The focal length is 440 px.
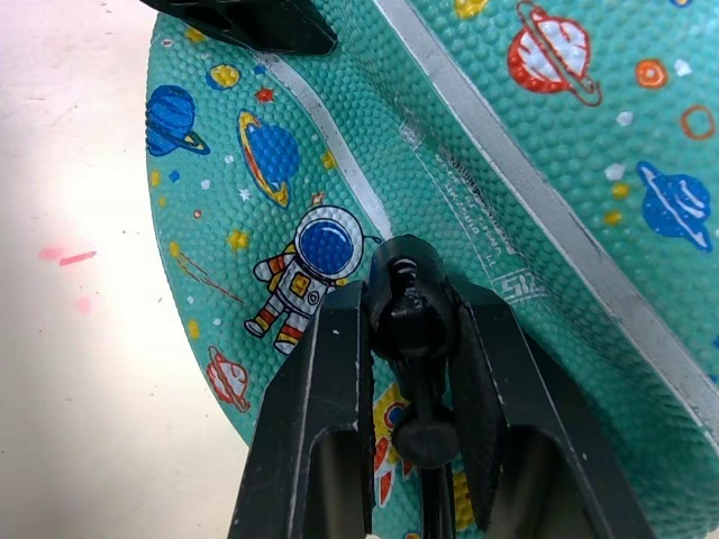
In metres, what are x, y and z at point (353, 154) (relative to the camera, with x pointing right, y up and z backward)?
(-0.002, 0.029, -0.118)

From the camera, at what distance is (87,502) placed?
0.509ft

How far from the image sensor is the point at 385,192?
11.5 cm

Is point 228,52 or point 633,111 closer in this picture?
point 633,111

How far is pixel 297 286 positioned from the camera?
0.114 m

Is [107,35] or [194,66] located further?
[107,35]

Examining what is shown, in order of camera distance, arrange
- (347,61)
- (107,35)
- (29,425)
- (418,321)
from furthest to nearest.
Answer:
(107,35) > (29,425) > (347,61) > (418,321)

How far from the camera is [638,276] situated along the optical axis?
0.066m

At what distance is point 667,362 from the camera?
0.220 feet

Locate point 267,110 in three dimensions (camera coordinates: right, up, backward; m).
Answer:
(-0.024, 0.040, -0.115)

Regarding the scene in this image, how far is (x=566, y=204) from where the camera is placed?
0.224ft

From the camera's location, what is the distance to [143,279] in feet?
0.627

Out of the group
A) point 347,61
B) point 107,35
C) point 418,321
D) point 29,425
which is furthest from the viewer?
point 107,35

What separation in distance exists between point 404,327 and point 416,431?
2.2cm

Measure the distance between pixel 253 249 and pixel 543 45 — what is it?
0.249ft

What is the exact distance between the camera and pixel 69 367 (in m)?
0.172

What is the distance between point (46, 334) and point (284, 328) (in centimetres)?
12.6

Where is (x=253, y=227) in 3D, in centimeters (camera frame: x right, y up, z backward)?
(-2.6, 0.9, -11.0)

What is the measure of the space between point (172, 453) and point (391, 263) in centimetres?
12.8

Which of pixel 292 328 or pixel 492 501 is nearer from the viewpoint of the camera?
pixel 492 501

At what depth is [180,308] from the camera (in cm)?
11.2
